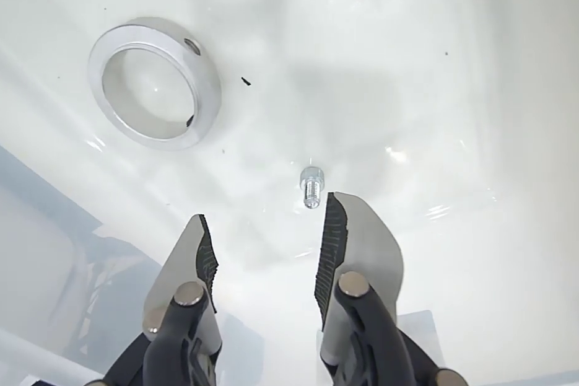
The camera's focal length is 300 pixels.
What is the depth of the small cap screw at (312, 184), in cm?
15.0
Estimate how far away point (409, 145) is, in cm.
13.6
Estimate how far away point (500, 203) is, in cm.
15.5
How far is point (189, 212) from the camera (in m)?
0.178
